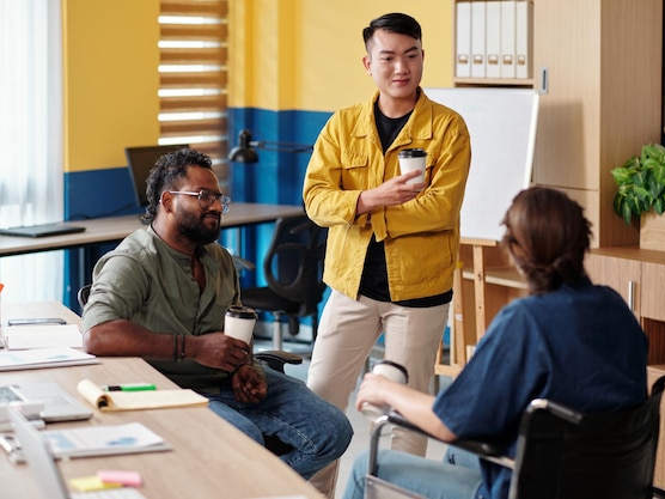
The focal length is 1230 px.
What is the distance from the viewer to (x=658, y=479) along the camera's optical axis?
4741 mm

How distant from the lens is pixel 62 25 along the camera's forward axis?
6367 millimetres

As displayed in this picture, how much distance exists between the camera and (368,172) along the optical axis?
160 inches

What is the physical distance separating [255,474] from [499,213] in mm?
3154

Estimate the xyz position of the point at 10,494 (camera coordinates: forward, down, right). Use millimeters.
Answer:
(2366, 470, -618)

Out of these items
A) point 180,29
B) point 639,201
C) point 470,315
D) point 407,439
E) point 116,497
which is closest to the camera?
point 116,497

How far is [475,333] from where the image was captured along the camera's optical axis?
5.88m

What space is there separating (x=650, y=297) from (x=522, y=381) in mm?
2331

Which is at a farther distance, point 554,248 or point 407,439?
point 407,439

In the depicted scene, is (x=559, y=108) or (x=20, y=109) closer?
(x=559, y=108)

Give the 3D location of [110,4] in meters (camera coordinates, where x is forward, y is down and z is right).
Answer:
(6.54, -1.30, -1.18)

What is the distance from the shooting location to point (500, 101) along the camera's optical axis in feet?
17.9

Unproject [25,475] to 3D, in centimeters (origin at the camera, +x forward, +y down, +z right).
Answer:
(247, 45, -61)

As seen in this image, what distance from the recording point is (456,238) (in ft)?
13.5

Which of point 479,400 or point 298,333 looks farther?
point 298,333

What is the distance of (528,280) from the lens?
268 cm

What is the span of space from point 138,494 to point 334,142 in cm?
199

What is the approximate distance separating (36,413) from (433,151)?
1.72 metres

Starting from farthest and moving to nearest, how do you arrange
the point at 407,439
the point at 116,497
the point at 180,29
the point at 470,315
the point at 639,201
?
1. the point at 180,29
2. the point at 470,315
3. the point at 639,201
4. the point at 407,439
5. the point at 116,497

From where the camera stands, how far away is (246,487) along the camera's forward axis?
2410 millimetres

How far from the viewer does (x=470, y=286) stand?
19.3 ft

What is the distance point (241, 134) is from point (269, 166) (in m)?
0.45

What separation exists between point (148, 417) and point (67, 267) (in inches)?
152
